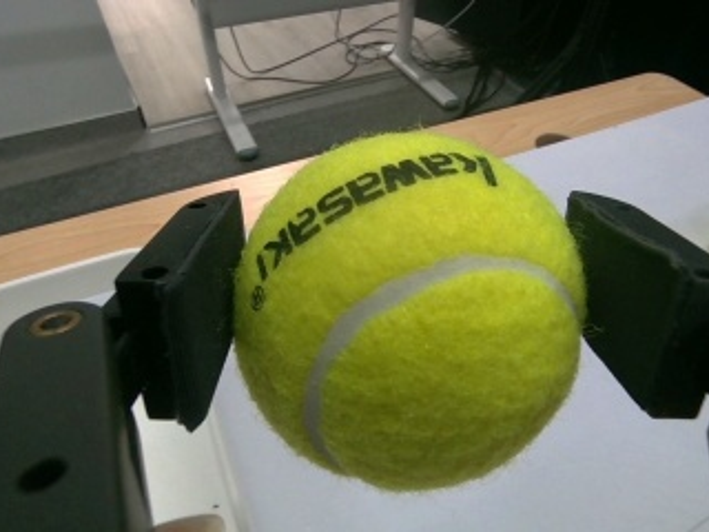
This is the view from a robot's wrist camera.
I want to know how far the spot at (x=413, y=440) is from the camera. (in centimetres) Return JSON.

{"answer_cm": 6.4}

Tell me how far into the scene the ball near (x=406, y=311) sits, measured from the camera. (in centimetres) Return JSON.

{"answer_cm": 5.9}

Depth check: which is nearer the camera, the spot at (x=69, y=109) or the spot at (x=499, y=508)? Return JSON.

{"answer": "spot at (x=499, y=508)"}

